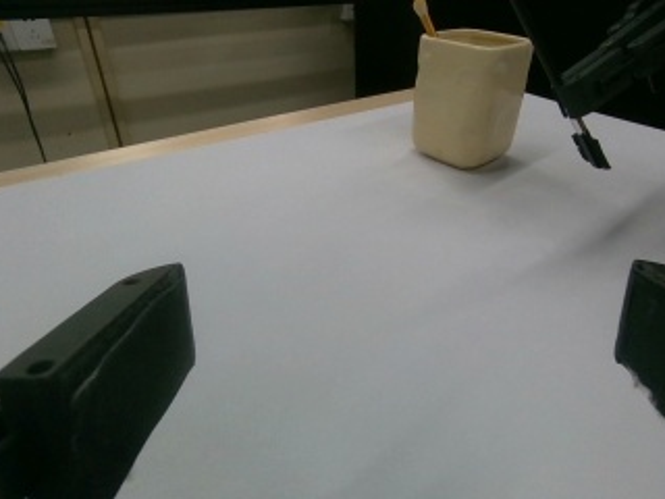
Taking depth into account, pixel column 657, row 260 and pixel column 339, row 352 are 239 millimeters apart.
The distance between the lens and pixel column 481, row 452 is 187 millimeters.
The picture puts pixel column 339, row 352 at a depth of 235 millimeters.
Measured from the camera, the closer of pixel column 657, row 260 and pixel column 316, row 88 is pixel column 657, row 260.
